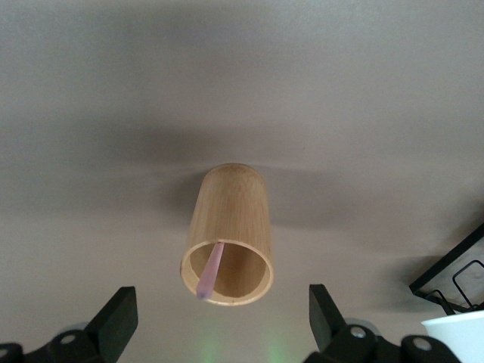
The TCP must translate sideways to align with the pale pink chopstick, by 10 millimeters left.
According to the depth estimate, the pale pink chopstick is 160 millimeters from the camera.
